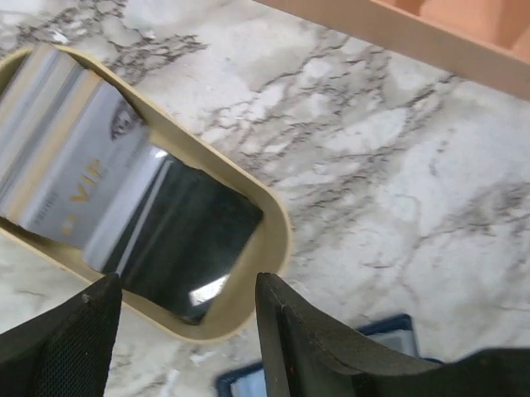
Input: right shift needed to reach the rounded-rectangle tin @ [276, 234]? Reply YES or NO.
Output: YES
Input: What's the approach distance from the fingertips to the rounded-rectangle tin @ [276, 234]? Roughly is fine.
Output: 8 centimeters
